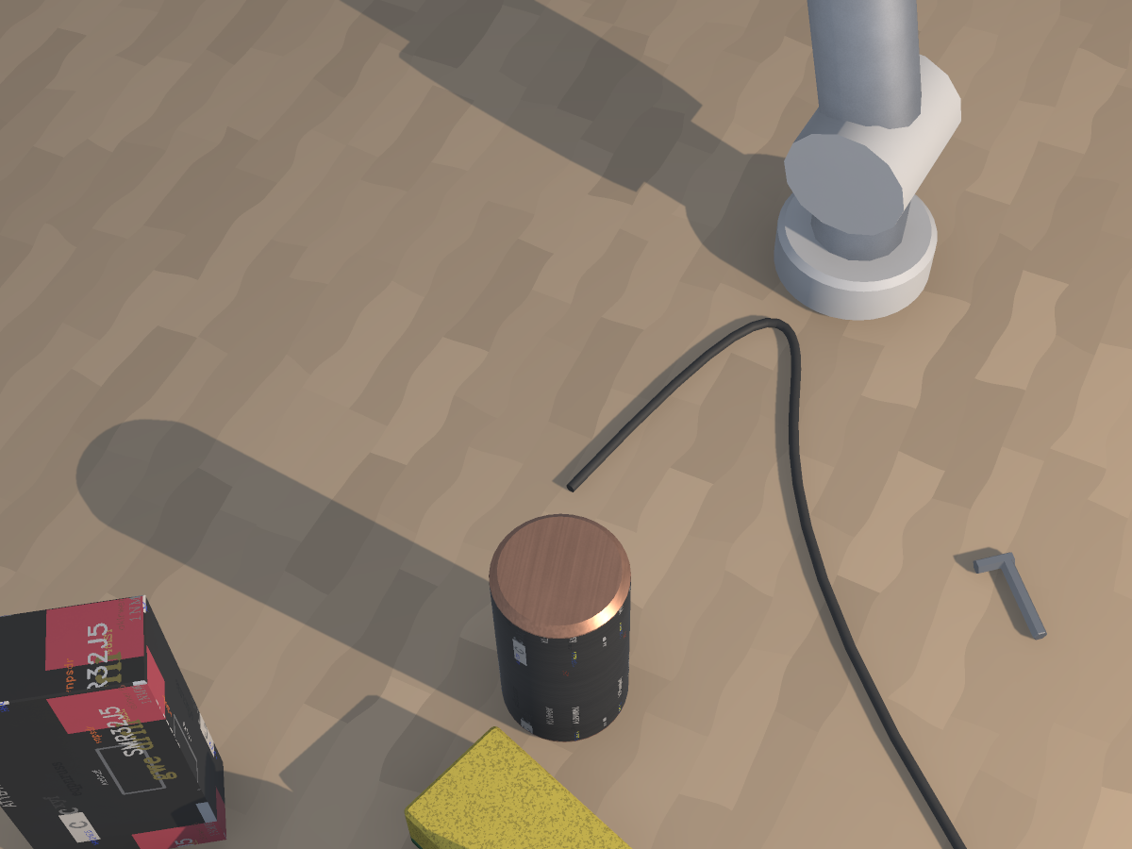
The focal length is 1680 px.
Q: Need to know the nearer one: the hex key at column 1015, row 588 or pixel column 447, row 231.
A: the hex key at column 1015, row 588
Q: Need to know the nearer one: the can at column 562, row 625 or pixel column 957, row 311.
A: the can at column 562, row 625
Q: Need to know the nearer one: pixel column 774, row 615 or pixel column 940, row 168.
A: pixel column 774, row 615
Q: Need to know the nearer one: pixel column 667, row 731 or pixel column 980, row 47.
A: pixel column 667, row 731
